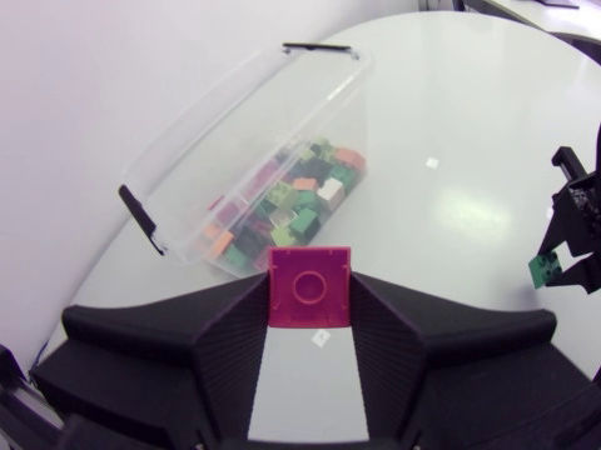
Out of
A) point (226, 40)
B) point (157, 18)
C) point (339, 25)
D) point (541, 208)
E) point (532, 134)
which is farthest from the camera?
point (339, 25)

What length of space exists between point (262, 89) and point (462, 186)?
0.31 metres

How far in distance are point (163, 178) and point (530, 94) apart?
0.66 meters

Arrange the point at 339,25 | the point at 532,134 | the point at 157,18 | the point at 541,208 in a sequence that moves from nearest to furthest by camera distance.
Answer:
the point at 541,208, the point at 532,134, the point at 157,18, the point at 339,25

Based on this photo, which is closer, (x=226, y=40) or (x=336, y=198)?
(x=336, y=198)

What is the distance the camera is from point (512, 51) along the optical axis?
454 mm

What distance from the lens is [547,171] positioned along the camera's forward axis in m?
0.30

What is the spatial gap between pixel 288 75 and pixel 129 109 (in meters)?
0.33

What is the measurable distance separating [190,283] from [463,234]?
0.38m

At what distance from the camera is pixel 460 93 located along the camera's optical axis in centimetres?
42.9

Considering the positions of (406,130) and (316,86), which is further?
(406,130)

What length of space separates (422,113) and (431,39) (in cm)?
33.3

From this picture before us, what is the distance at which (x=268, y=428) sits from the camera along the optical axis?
0.853ft

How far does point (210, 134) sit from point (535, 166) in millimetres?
471

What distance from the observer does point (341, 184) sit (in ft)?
1.15

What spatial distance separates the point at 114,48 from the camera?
36.1cm

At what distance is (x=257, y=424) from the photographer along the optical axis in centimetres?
26.5

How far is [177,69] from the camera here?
0.48m

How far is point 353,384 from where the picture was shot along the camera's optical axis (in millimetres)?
264

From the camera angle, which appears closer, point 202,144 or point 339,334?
point 339,334

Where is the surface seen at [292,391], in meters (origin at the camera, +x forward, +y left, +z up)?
(0.277, 0.010, -0.186)

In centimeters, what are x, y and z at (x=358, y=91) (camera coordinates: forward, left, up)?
(27.3, -6.2, 14.1)

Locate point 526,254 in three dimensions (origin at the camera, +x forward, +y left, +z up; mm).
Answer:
(263, -272, -42)
